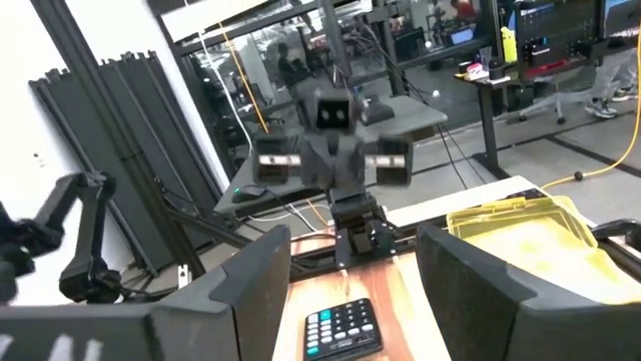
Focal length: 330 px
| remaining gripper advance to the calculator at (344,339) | 26.6 centimetres |
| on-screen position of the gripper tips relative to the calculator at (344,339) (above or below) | above |
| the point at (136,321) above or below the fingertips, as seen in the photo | below |
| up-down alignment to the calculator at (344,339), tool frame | 32.8 centimetres down |
